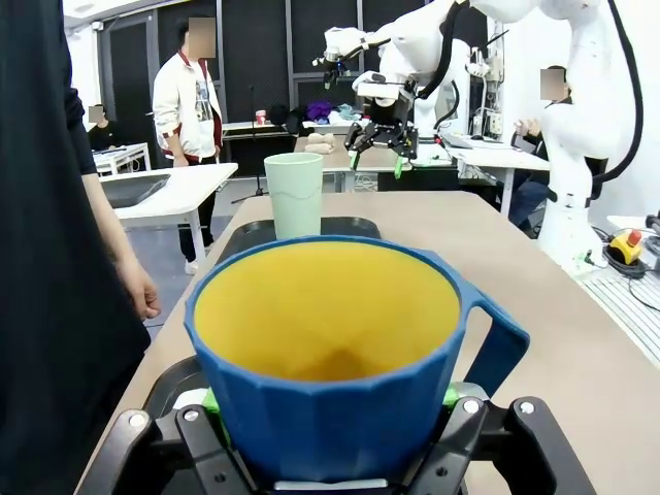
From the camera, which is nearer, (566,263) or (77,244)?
(77,244)

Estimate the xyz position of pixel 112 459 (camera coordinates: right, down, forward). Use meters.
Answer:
(-0.055, 0.053, 0.074)

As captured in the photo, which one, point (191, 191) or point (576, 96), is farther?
point (191, 191)

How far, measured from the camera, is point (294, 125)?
3742 mm

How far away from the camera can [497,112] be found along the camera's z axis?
163.50 inches

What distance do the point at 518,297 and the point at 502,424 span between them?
0.427 meters

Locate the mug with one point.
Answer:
(330, 351)

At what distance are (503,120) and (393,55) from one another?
4198 millimetres

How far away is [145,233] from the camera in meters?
3.085

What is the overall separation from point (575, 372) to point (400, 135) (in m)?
0.551

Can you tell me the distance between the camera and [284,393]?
6.9 centimetres

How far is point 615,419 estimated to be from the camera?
253 mm

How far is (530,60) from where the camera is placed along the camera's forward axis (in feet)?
11.222

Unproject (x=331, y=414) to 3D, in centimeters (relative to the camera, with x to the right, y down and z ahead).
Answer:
(0.0, 3.2, 7.0)

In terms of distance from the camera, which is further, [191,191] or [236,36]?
[236,36]

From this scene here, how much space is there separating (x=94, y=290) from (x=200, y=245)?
82.8 cm

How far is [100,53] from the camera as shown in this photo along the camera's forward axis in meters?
3.837

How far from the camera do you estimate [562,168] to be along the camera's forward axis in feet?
2.413
